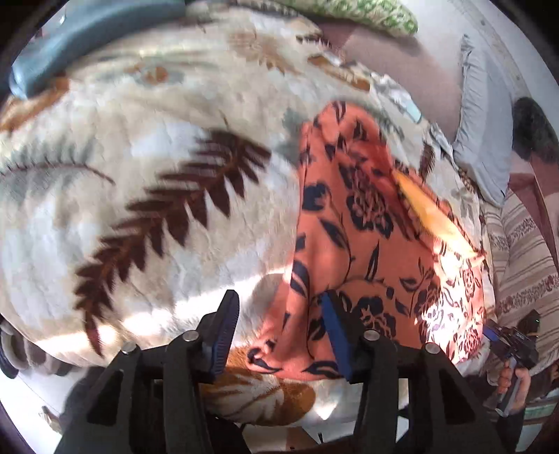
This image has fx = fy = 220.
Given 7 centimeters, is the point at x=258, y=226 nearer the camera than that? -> no
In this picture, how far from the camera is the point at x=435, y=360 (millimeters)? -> 54 millimeters.
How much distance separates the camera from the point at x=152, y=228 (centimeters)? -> Its depth is about 12 centimeters.
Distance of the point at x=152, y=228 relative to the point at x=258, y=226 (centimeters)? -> Approximately 8 centimeters.
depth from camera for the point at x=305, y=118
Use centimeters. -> It's 23 centimeters away.
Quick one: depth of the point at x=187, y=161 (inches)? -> Roughly 6 inches from the viewpoint.
